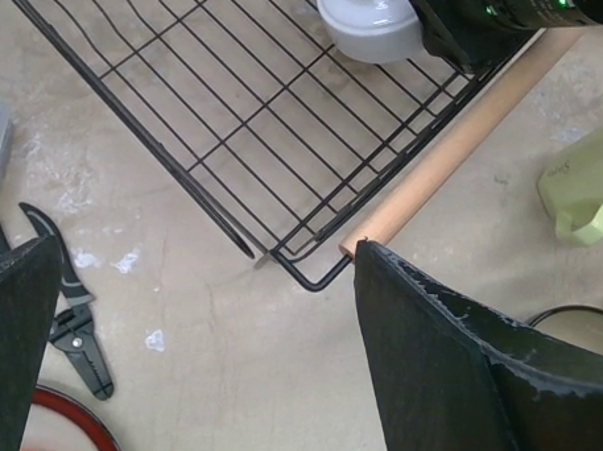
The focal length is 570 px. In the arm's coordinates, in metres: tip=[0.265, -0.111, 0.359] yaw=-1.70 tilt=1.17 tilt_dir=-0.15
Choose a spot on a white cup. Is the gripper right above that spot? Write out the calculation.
White cup: at (368, 16)
Spot straight below the gripper: (203, 317)
Offset right in the image ≈ 0.124 m
Offset up in the image ≈ 0.220 m
Image right, in the arm's axes = (cos(yaw), sin(yaw)) = (cos(-1.70), sin(-1.70)) = (-0.129, -0.992)
Image up, in the arm's axes = (-sin(yaw), cos(yaw)) = (0.992, -0.129)
Move = offset right × image right + offset up × image up = 0.124 × (-0.129, -0.992) + 0.220 × (0.992, -0.129) = (0.202, -0.151) m
Target = tip + move = (0.265, -0.111) + (0.202, -0.151) = (0.467, -0.262) m
Length of the move = √(0.202² + (-0.151)²) = 0.252 m
Lined up (within 0.02 m)? 0.252 ≥ 0.02, so no
